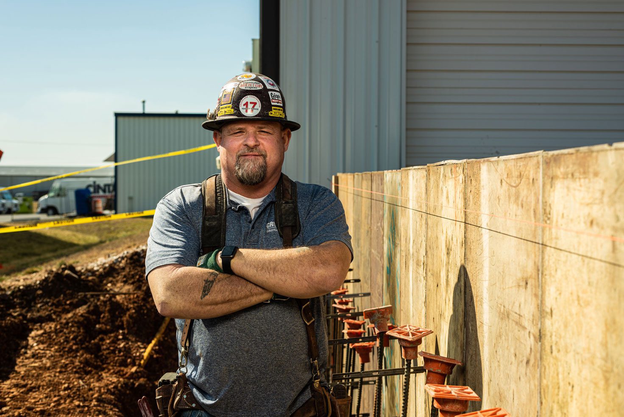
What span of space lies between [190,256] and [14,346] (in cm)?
582

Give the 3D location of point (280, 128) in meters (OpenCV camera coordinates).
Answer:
(-0.16, -0.41, 3.01)

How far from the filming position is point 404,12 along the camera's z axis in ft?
20.1

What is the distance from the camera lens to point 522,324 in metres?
1.68

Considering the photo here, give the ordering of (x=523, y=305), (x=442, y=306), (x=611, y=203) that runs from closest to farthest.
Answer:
(x=611, y=203) < (x=523, y=305) < (x=442, y=306)

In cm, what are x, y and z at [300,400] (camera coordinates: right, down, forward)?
(-5, 86, 262)

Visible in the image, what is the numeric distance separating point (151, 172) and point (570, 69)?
29.1m

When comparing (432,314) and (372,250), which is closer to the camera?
(432,314)

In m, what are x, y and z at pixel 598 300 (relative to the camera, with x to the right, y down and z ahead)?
(0.63, 0.20, 1.28)

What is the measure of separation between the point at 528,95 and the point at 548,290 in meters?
5.42

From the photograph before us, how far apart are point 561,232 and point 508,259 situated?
1.20 feet

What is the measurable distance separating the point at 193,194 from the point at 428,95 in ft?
13.9

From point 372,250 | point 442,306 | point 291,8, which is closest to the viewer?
point 442,306

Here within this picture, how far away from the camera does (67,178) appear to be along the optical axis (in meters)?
43.5

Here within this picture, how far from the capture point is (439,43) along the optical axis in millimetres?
6418

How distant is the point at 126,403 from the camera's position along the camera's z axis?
252 inches

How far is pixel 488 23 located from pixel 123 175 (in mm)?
29039

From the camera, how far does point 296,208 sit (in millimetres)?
2828

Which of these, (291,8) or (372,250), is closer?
(372,250)

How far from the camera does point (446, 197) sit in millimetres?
2449

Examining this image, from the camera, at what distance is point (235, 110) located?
9.41 feet

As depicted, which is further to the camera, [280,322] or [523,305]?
[280,322]

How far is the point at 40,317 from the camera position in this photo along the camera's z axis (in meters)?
8.33
